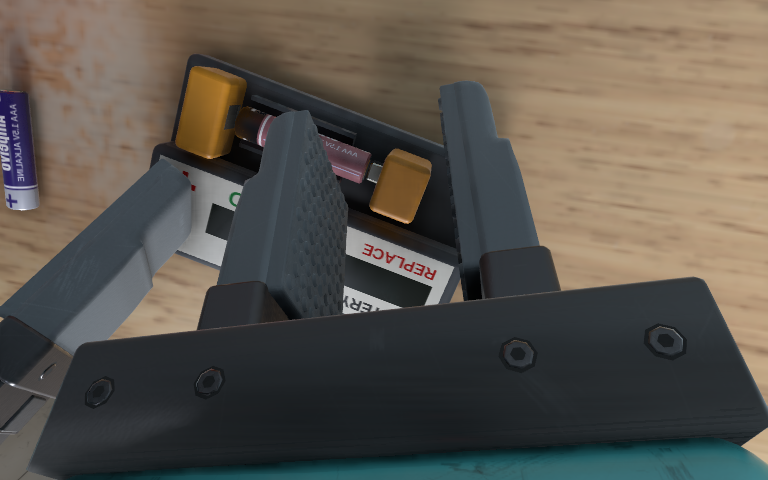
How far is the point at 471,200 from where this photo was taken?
0.089 metres

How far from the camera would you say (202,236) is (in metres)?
0.162

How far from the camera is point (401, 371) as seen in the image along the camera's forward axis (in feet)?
0.209

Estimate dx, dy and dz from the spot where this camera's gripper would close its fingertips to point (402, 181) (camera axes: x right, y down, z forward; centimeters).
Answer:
(0.4, 0.6, 0.9)

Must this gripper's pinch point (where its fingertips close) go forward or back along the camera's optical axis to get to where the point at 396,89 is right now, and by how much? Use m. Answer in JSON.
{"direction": "forward", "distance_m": 0.033}

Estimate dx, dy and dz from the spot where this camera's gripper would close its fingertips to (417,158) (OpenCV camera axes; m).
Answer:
(0.009, -0.002, 0.019)

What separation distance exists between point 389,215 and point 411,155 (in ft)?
0.072

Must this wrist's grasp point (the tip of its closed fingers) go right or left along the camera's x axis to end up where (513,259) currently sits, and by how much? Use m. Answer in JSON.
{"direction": "right", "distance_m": 0.020}

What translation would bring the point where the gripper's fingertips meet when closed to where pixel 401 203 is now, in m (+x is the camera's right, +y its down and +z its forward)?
(0.004, 0.012, 0.011)

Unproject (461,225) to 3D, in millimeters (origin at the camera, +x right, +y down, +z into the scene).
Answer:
(14, -3, 86)

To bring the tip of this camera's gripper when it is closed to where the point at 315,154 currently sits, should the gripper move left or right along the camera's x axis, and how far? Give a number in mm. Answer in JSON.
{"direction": "left", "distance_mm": 18}

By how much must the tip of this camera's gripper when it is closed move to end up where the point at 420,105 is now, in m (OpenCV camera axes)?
(0.011, -0.023, 0.033)

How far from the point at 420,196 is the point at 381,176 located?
0.013 meters

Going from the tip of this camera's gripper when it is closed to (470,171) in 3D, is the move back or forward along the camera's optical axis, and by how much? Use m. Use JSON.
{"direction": "back", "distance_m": 0.037}

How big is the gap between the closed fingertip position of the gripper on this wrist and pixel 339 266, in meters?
0.033

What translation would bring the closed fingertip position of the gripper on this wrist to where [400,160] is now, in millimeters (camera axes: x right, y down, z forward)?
(4, 0, 8)

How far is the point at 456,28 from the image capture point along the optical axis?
155 millimetres

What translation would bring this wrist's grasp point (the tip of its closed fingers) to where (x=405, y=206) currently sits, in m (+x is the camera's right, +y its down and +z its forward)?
(0.005, 0.013, 0.012)

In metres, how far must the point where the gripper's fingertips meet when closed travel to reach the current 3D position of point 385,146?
0.028

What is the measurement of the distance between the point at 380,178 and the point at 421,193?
0.013 meters
